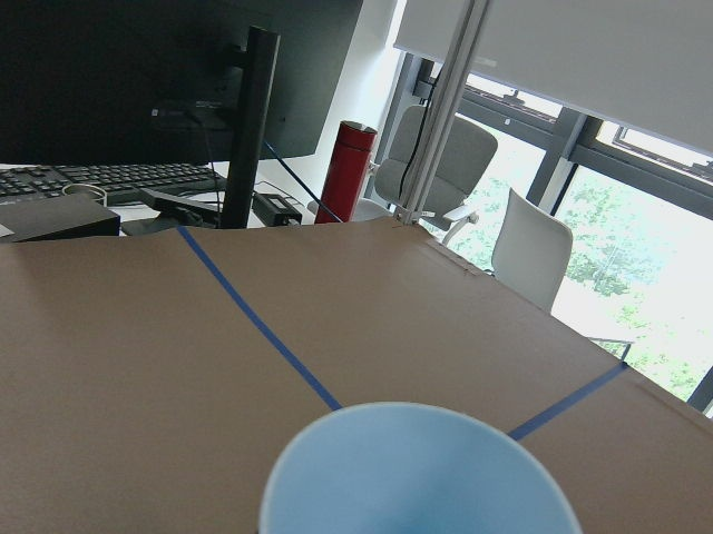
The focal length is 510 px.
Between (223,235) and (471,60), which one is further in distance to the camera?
(471,60)

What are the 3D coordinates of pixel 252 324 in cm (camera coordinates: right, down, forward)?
(-9.9, 5.6, 48.7)

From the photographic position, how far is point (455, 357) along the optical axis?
53.7 centimetres

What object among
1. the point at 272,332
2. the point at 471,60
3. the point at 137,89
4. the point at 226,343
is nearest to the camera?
the point at 226,343

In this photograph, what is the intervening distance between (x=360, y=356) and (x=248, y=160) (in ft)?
1.219

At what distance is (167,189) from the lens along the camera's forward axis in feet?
2.826

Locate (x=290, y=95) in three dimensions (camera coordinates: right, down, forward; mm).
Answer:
(-97, -249, 750)

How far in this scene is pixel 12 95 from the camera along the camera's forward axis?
20.52 inches

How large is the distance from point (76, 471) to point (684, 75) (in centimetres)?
129.4

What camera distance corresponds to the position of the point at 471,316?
62.5 cm

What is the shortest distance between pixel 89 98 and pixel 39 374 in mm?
331

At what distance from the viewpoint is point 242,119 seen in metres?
0.709

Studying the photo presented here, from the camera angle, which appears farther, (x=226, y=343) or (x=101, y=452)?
(x=226, y=343)

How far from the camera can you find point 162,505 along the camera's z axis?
1.011 ft

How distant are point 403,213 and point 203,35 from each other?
39.6 cm

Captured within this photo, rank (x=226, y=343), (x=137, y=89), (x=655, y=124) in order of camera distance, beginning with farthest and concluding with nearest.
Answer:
1. (x=655, y=124)
2. (x=137, y=89)
3. (x=226, y=343)

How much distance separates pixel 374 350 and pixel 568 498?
0.679 ft

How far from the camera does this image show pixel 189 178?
92.4cm

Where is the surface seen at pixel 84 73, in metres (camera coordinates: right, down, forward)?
(-0.289, -0.203, 0.543)

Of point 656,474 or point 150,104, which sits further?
point 150,104

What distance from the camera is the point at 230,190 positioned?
2.454ft

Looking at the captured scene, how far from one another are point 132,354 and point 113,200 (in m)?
0.462

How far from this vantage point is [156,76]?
1.948 feet
